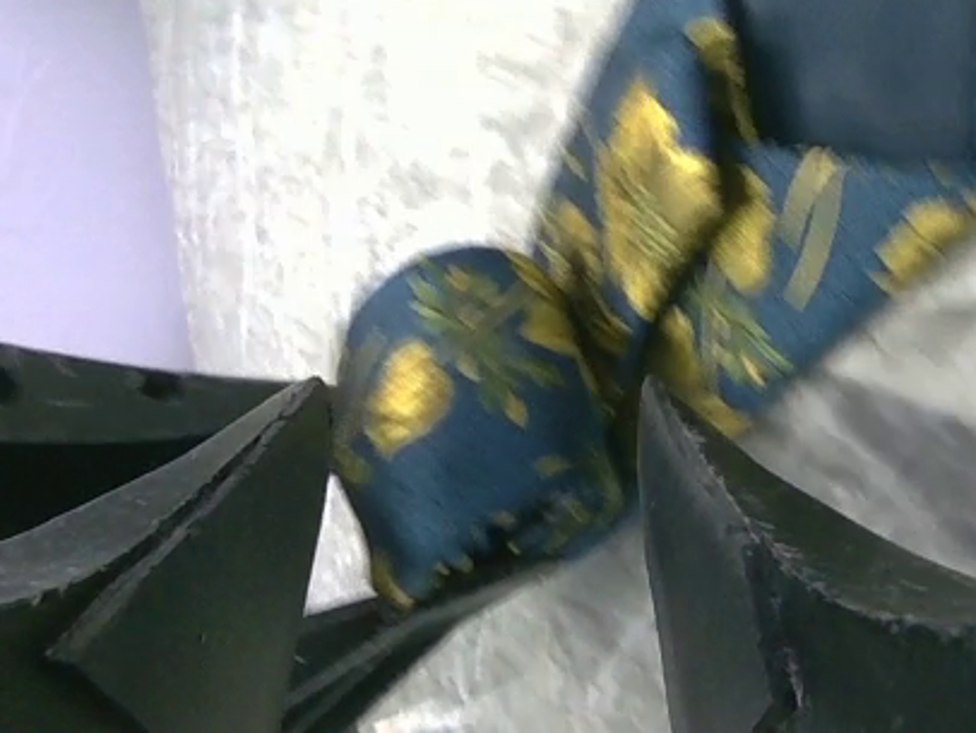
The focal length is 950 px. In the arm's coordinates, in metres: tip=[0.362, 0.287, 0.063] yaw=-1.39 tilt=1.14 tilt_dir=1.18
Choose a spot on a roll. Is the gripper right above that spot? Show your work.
Roll: at (474, 414)
Spot straight below the gripper: (675, 355)
Error right in the picture: about -0.012 m
Error up in the picture: about -0.008 m
Picture right, in the arm's axes = (cos(yaw), sin(yaw)) = (cos(-1.39), sin(-1.39)) = (0.180, -0.984)
Picture up, in the arm's axes = (-sin(yaw), cos(yaw)) = (0.984, 0.180)
Move = error right * picture right + error up * picture up = -0.012 * (0.180, -0.984) + (-0.008) * (0.984, 0.180) = (-0.010, 0.010) m
New position = tip + move = (0.362, 0.287) + (-0.010, 0.010) = (0.352, 0.297) m
Distance to move = sqrt((-0.010)^2 + 0.010^2) = 0.014 m
Lined up (within 0.02 m)? 0.014 < 0.02, so yes
